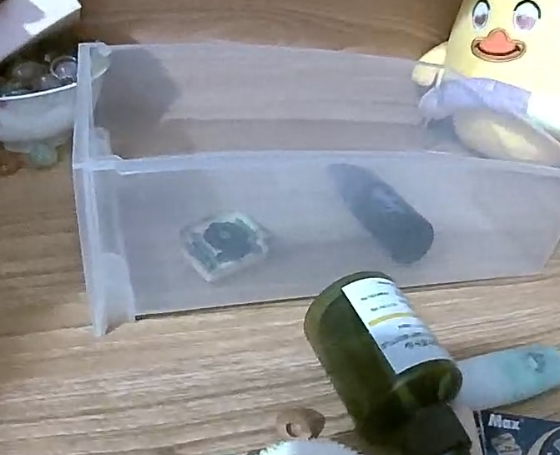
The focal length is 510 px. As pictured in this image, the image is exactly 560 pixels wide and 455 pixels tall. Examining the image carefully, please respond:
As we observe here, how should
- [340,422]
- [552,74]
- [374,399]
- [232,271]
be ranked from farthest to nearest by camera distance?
1. [552,74]
2. [232,271]
3. [340,422]
4. [374,399]

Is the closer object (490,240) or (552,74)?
(490,240)

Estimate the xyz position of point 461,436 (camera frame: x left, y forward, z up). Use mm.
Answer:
(-59, 146, -63)

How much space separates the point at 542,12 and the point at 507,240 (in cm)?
21.2

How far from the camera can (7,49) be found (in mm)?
275

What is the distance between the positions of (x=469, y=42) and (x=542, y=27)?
0.066 m

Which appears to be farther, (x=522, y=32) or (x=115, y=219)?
(x=522, y=32)

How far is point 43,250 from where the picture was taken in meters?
0.238

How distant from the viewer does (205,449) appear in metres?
0.161

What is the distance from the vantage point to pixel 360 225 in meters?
0.213

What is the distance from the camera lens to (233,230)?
0.193m

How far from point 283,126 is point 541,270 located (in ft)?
0.628

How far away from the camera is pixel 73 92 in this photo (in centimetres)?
28.7

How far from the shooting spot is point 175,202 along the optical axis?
0.175 metres

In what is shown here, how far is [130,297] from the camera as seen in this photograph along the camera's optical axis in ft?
0.646

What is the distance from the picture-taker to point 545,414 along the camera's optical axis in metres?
0.195

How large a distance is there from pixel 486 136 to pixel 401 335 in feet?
0.716

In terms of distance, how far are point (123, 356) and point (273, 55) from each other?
0.698 ft

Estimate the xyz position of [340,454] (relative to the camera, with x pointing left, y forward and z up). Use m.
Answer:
(-0.015, 0.109, -0.052)

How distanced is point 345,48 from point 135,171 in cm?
33.4

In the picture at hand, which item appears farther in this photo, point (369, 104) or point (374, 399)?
point (369, 104)

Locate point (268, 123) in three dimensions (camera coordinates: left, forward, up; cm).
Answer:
(0.7, 34.4, 7.1)

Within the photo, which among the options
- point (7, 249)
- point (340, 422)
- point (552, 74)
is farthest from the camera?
point (552, 74)
